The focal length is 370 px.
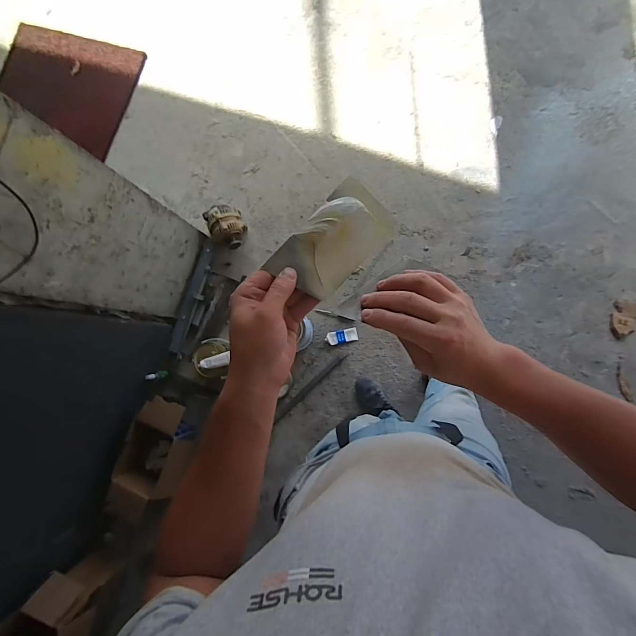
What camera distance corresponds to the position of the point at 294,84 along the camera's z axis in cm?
174.0

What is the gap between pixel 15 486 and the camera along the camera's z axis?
1.11 meters

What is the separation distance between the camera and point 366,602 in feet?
0.78

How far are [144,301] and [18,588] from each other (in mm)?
1032

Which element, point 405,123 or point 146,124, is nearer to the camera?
point 405,123

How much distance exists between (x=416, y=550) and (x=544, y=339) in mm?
1412

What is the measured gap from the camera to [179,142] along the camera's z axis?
70.21 inches

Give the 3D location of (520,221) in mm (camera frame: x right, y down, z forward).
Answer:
(837, -400, 1513)

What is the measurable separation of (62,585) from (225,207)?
60.67 inches

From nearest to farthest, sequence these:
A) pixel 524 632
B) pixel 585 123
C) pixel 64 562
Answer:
pixel 524 632 < pixel 64 562 < pixel 585 123

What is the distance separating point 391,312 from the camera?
1.181 ft

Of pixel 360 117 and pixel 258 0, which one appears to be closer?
pixel 360 117

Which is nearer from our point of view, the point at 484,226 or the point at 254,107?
the point at 484,226

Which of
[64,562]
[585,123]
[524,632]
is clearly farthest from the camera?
[585,123]

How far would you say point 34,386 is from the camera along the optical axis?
3.541 feet

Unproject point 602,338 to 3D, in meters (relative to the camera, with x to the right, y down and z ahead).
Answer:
(1.103, 0.079, 1.414)

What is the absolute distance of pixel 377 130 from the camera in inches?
64.80

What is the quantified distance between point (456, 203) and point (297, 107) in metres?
0.86

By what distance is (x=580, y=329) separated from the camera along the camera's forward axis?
1.43 meters

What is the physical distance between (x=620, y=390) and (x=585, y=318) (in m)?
0.30

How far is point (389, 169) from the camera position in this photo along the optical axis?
162.6 centimetres

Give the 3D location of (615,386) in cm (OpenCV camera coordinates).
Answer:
(112.9, 26.0, 138.0)

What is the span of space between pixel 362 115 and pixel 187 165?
847mm
